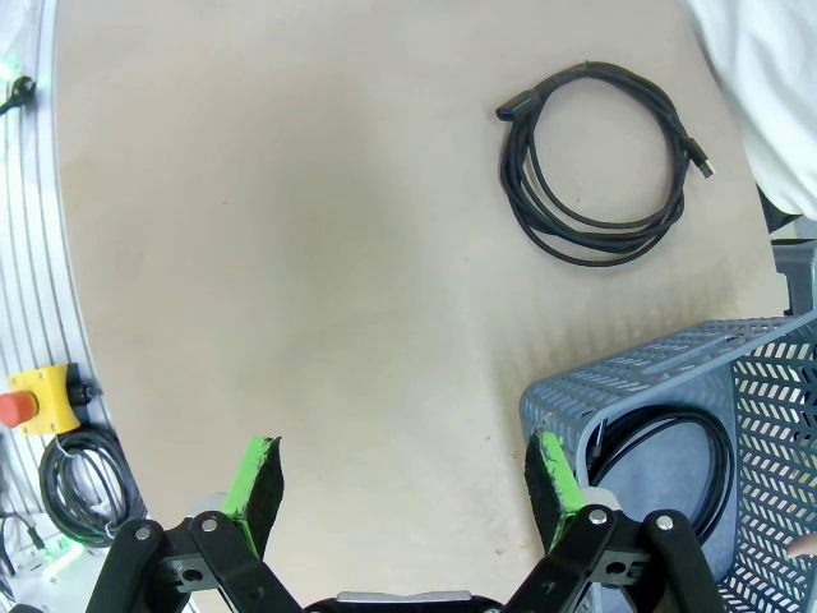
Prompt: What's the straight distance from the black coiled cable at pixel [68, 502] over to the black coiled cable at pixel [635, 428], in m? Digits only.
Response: 0.606

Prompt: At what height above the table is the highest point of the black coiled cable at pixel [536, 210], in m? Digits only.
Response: 0.028

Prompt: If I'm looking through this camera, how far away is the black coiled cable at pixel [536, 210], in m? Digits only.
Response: 0.313

